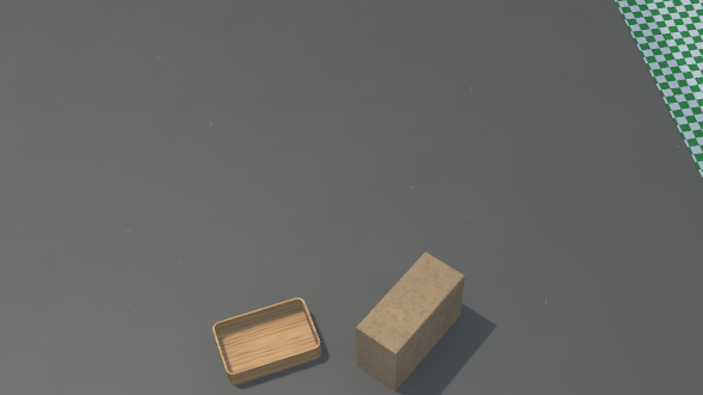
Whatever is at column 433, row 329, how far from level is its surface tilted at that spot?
about 90 deg
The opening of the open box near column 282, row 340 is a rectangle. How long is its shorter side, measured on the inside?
about 4.7 centimetres
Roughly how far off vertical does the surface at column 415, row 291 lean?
about 90 deg
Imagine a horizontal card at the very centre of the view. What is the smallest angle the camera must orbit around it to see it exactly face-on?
about 39 deg
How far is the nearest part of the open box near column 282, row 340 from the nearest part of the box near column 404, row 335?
about 3.1 centimetres
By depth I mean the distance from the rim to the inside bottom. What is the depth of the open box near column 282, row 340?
about 1.5 centimetres
